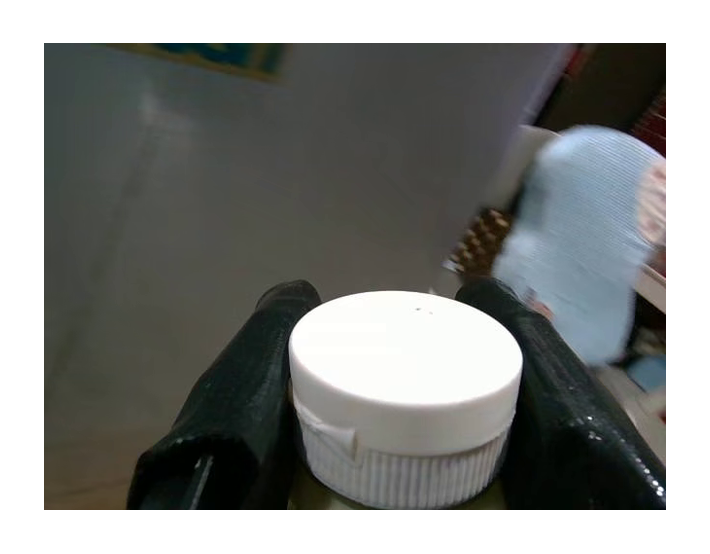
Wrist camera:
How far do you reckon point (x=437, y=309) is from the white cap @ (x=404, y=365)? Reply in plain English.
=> About 0.019 metres apart.
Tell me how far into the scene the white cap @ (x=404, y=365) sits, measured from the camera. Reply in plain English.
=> Roughly 0.058 metres.
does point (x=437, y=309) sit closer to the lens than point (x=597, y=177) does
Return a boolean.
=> true
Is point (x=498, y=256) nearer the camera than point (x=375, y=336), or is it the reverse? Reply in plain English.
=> Point (x=375, y=336) is nearer.
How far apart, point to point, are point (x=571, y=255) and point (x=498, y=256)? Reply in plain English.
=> The distance is about 0.129 metres.
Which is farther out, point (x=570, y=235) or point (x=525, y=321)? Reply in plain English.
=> I think point (x=570, y=235).
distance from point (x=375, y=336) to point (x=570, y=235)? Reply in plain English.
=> Close to 0.752 metres.
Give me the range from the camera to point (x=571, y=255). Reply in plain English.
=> Looks like 0.705 metres.
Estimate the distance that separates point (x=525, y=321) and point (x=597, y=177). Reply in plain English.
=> Around 0.770 metres.
